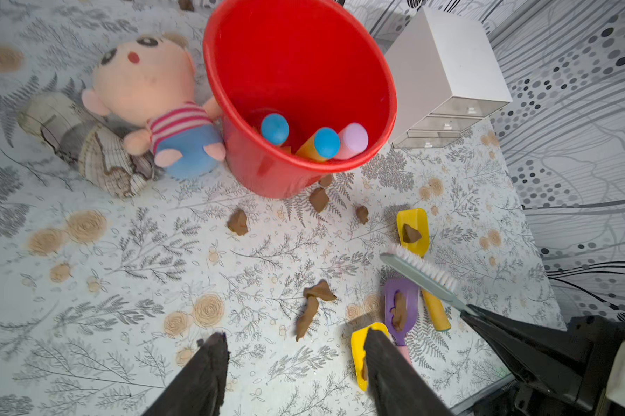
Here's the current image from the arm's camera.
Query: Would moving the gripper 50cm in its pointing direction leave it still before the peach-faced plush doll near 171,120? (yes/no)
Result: no
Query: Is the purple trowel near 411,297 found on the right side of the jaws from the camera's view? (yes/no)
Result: yes
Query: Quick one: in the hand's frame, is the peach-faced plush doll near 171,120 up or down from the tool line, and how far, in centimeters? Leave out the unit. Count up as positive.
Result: 4.7
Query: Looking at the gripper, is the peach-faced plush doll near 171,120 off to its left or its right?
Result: left
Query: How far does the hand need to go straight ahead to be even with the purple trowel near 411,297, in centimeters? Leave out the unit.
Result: 23.7
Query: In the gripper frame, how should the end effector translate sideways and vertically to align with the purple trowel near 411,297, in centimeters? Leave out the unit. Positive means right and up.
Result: 20.6, -22.9
